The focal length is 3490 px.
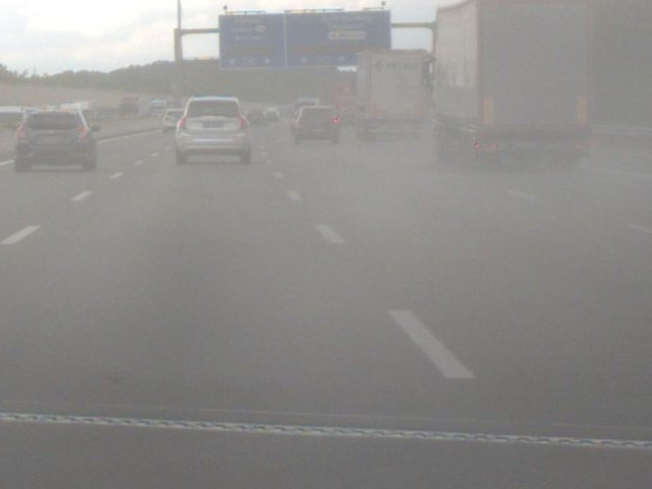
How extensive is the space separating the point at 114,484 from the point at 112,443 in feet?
4.99

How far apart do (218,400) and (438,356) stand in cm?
315

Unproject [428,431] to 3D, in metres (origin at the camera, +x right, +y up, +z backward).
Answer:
(0.48, -0.87, -16.29)

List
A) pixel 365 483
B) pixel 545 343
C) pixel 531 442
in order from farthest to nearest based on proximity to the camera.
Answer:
1. pixel 545 343
2. pixel 531 442
3. pixel 365 483

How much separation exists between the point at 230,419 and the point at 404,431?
3.27 ft

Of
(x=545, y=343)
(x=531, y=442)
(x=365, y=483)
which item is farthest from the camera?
(x=545, y=343)

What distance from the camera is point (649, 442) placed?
1597 centimetres

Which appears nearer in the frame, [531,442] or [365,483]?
[365,483]

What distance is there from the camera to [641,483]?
46.0 feet

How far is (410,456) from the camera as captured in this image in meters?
15.1

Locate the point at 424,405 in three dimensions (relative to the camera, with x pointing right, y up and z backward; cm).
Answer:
(50, -80, -1757)

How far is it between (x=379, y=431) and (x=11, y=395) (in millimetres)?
2588

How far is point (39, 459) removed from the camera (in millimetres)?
14843

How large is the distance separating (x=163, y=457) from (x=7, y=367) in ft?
16.2

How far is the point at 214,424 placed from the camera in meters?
16.7

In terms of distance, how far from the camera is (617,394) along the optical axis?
718 inches

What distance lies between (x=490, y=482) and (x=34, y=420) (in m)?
3.51

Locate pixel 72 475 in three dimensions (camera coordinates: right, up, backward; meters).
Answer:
(-1.04, -0.94, -14.33)

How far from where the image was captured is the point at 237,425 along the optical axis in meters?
16.6

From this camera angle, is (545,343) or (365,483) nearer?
(365,483)

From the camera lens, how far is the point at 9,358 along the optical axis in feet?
67.4

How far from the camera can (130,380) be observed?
18.9m
